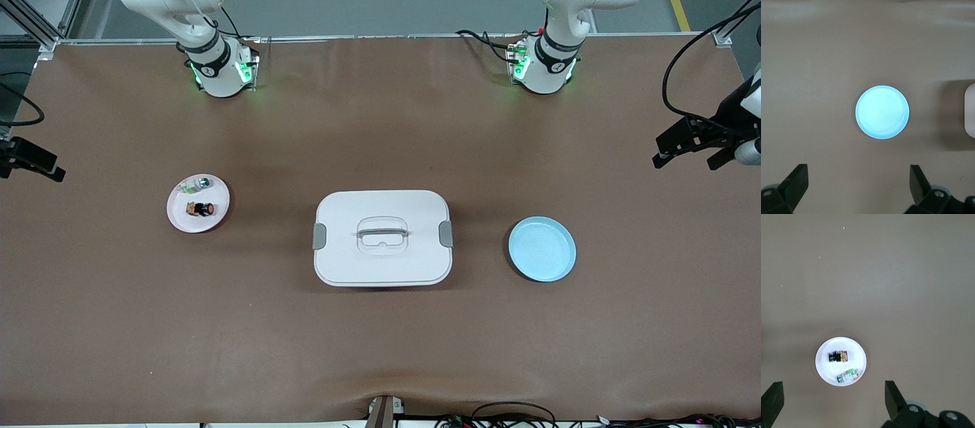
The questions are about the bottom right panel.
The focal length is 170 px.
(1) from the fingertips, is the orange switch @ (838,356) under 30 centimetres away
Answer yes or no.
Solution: No.
